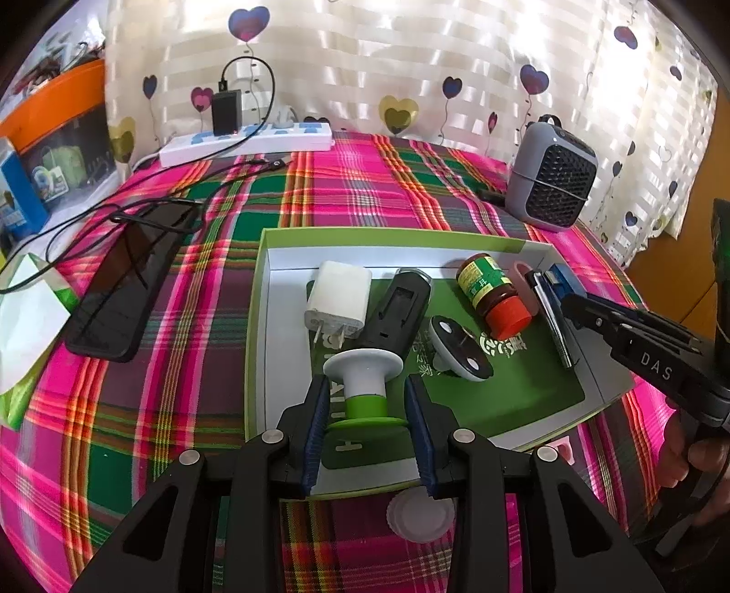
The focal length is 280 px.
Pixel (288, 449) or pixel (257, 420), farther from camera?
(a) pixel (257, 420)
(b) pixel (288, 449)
a
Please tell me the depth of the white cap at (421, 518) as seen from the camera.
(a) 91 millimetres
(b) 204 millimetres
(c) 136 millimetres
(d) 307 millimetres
a
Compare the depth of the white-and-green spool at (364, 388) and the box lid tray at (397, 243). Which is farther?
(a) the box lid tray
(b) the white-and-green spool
a
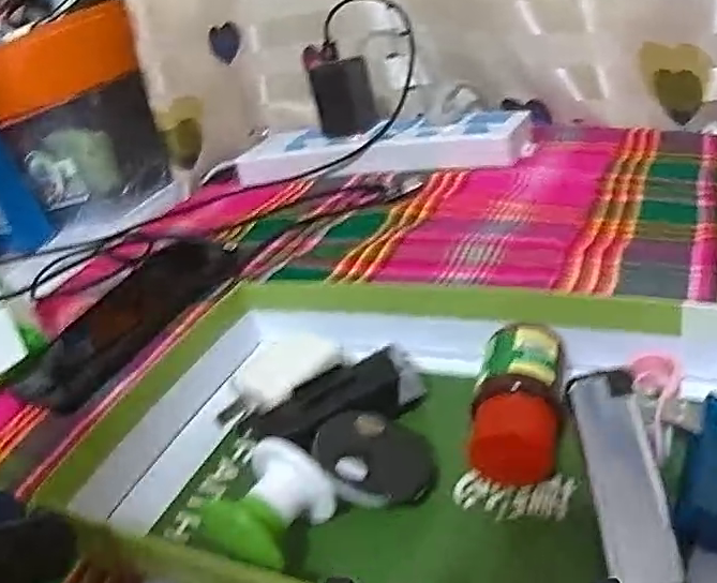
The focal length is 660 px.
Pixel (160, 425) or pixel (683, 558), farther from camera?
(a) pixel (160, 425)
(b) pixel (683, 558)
a
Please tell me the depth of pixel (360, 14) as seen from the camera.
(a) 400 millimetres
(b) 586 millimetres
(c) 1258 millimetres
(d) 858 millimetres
b
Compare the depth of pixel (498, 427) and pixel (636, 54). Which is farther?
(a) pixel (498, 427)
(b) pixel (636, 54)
b
